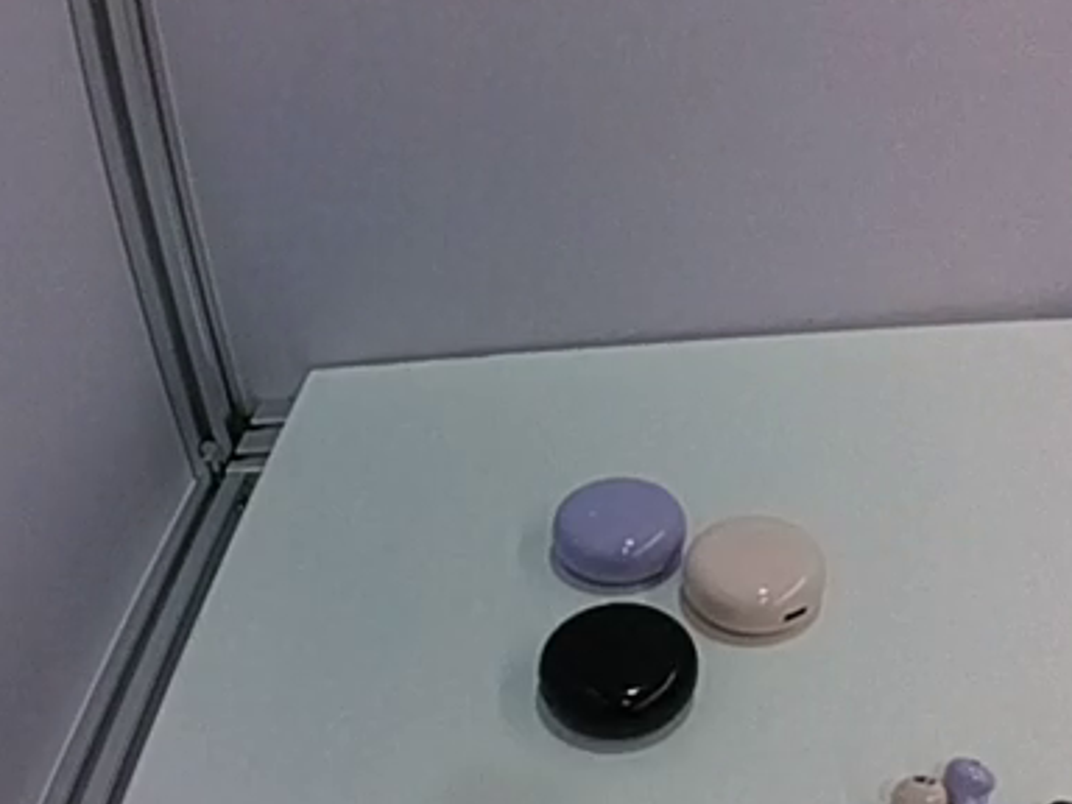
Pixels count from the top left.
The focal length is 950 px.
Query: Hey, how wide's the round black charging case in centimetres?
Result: I'd say 4.8 centimeters.
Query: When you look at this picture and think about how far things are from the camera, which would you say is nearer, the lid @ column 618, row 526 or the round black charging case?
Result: I'd say the round black charging case.
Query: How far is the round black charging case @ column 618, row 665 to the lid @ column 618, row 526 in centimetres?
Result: Best guess: 7.1 centimeters.
